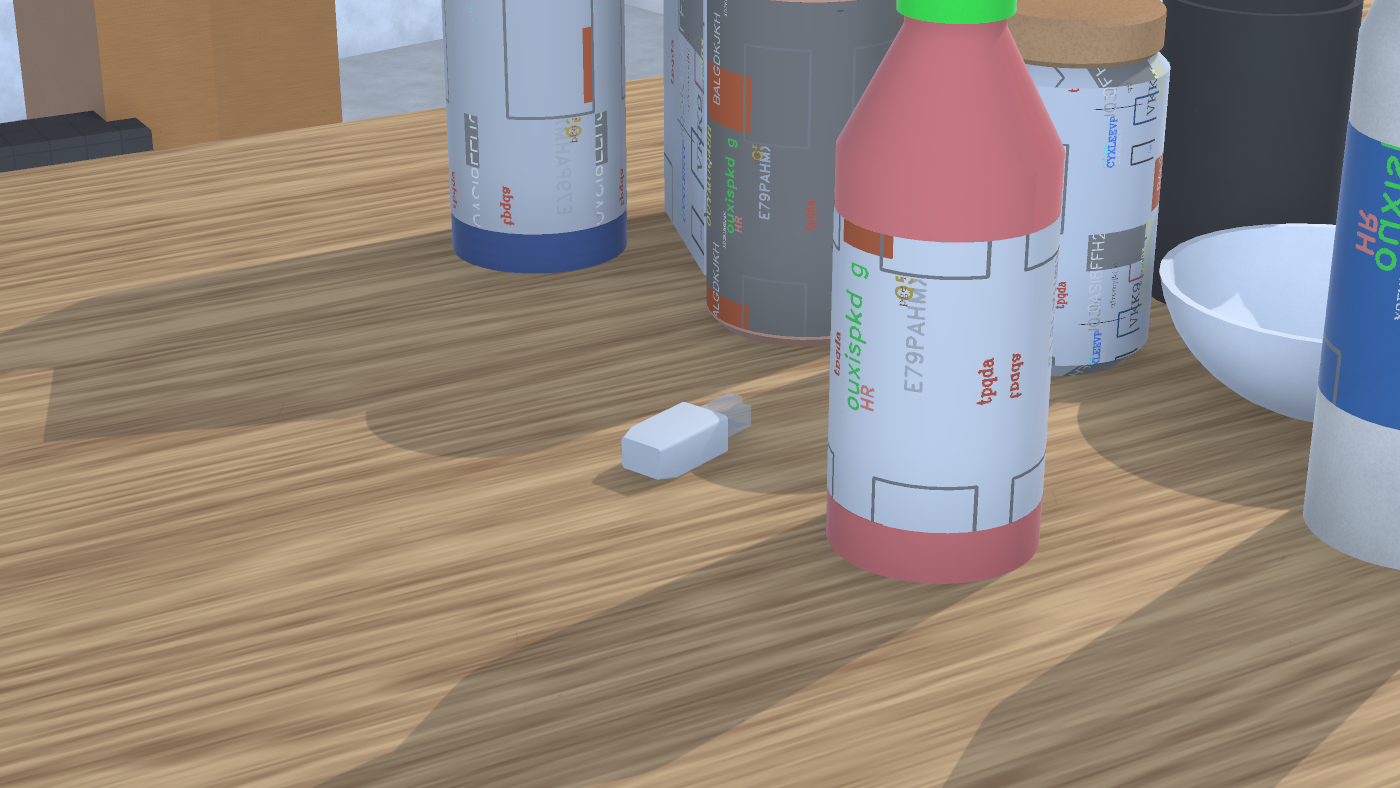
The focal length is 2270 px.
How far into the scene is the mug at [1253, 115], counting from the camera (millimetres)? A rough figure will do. 753 millimeters
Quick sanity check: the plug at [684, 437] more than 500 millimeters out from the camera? yes
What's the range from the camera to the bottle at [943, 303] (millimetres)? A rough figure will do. 571 millimeters
